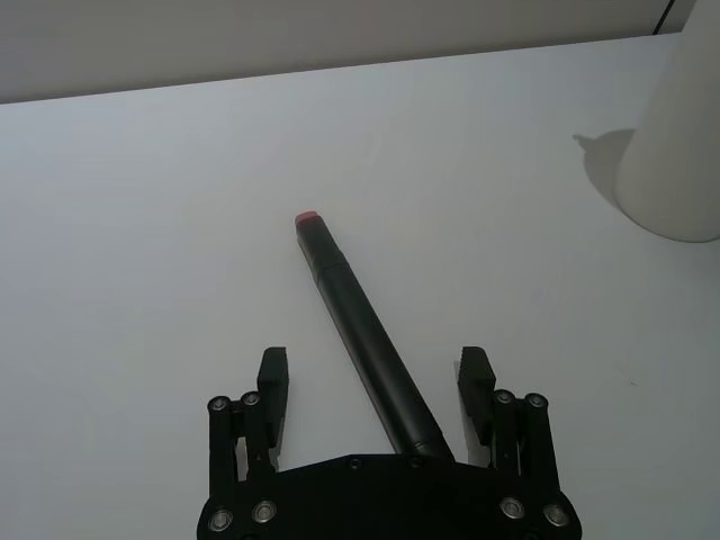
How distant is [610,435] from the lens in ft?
0.536

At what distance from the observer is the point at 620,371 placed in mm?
179

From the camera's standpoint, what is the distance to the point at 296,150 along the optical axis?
26.0 centimetres

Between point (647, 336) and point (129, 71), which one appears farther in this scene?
point (129, 71)

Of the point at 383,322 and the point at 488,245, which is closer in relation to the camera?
the point at 383,322

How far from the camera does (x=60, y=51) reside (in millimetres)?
269

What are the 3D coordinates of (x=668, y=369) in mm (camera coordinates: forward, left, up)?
(181, -128, -40)

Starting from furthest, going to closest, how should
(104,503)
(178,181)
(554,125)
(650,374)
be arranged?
(554,125) → (178,181) → (650,374) → (104,503)

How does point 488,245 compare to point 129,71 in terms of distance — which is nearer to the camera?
point 488,245

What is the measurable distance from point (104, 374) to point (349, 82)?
0.782ft

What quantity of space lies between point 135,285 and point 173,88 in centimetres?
16.3

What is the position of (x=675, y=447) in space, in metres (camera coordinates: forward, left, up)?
(0.162, -0.117, -0.065)

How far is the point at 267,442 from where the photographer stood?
5.51 inches

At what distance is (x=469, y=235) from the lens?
8.77 inches

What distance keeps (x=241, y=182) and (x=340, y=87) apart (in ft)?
0.369

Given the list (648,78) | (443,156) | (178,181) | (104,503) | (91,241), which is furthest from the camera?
(648,78)

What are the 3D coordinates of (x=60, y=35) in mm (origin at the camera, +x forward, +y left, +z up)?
(263, 179, 142)

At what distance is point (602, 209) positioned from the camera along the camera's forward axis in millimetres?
237

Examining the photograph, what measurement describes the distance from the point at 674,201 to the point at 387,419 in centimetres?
17.2

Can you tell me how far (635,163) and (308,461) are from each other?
208 millimetres

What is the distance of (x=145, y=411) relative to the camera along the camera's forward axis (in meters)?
0.165

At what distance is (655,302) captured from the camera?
0.201m

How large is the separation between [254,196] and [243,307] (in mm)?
70
